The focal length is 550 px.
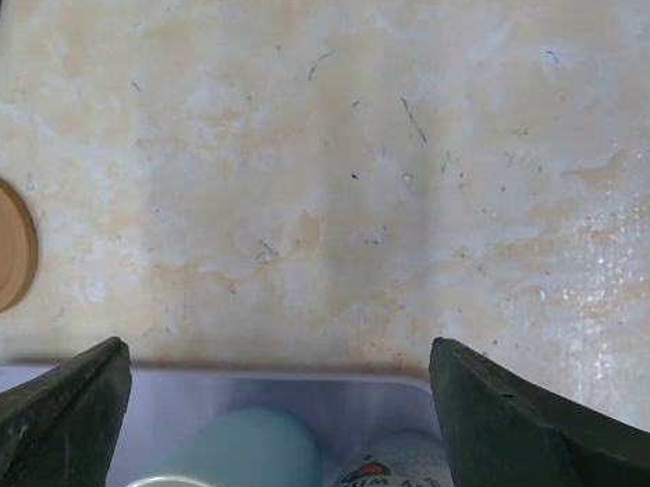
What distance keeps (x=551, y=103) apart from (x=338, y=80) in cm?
9.9

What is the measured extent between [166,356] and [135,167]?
0.109 meters

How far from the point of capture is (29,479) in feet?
0.283

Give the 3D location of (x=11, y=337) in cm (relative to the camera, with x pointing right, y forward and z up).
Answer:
(-19.9, 33.2, -6.0)

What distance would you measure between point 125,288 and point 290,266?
101 mm

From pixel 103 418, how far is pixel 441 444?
189mm

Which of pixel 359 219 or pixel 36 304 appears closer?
pixel 359 219

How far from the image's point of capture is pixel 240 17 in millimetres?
284

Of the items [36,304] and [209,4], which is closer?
[209,4]

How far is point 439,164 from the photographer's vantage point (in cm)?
26.8

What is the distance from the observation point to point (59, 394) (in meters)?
0.099

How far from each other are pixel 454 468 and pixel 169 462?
0.124 metres

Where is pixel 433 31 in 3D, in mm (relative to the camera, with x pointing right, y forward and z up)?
(51, 264, 99)

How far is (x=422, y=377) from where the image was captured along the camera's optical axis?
0.907 ft

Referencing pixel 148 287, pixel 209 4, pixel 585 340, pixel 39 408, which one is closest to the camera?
pixel 39 408

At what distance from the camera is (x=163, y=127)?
29.8 centimetres

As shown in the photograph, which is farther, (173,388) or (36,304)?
(36,304)

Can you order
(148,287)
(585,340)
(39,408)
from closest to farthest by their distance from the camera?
(39,408), (585,340), (148,287)

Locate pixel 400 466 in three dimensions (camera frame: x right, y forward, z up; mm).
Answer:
(30, 213, -89)

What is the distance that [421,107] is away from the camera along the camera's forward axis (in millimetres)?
268

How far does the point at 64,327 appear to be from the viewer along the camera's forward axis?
0.322m

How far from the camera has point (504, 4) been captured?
0.257 metres

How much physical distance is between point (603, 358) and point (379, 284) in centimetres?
11.0
